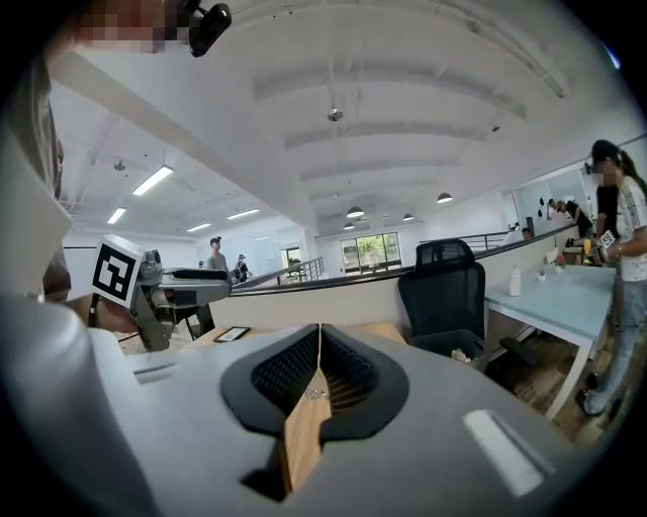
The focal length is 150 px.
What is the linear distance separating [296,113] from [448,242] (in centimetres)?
312.7

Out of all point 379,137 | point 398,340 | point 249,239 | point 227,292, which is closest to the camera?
point 227,292

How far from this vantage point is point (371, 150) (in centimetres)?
355.3

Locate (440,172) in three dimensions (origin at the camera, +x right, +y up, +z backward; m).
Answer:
(4.308, 2.988, -4.388)

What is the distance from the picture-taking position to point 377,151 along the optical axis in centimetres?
361.1

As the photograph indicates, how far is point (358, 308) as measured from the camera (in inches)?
33.20

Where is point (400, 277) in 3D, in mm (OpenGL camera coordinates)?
(441, -133, -802)

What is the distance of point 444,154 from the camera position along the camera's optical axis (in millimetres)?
3543

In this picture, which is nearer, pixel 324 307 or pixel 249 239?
pixel 324 307

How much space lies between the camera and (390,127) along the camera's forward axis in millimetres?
2737

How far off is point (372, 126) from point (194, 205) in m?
6.235

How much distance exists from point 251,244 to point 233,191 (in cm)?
208.0

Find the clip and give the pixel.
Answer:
[315, 392]

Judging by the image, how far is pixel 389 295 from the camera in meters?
0.825

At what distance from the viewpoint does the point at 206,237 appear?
219.36 inches

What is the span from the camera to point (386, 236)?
20.542 ft

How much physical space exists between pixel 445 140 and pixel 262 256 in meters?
6.984

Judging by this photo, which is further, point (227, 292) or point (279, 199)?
point (279, 199)
